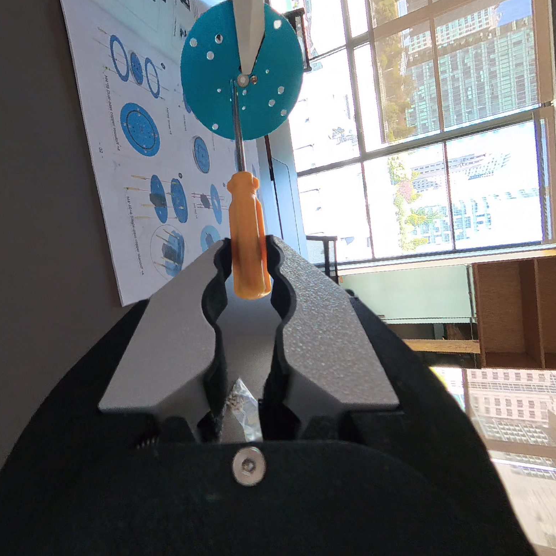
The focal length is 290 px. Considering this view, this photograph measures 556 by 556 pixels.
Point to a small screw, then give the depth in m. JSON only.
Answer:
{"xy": [242, 80], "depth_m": 0.181}

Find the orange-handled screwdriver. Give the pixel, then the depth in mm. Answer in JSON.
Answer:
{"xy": [246, 234], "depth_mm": 138}

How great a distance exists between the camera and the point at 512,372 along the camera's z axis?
3132 millimetres

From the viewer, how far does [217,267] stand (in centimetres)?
10.8

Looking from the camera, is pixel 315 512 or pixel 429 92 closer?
pixel 315 512

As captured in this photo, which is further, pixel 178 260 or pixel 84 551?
pixel 178 260

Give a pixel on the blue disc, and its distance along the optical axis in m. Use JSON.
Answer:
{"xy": [207, 89], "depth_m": 0.181}

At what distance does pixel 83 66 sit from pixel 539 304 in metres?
3.312

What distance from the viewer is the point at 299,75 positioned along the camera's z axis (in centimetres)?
18.5

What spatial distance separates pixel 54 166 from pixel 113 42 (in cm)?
11.6

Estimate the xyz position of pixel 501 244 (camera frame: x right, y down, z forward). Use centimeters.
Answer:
(220.4, -35.7, 308.8)

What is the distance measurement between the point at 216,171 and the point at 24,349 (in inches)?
9.74

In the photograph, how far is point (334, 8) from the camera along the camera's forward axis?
3.119 metres

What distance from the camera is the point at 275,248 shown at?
0.403 ft

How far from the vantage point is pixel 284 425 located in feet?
0.414

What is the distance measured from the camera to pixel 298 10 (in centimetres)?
193.9

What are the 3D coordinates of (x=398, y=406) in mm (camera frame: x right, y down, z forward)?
(26, 28, 67)

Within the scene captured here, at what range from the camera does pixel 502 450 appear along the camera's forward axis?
331.2cm

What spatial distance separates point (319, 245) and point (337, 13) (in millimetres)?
2790
